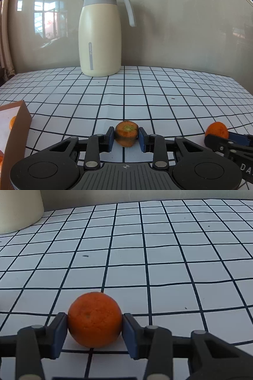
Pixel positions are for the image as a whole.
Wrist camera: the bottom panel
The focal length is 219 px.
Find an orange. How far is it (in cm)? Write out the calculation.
Pixel: (94, 319)
Edges: (94, 292), (94, 348)
Size in pixels = 348 − 292 = 56 px
True size ≈ 3.7 cm
Distance from the camera = focal length × true size / size in pixels = 219 × 3.7 / 56 = 14.5 cm
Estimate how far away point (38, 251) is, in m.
0.324
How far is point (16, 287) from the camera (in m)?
0.252
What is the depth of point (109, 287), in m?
0.226
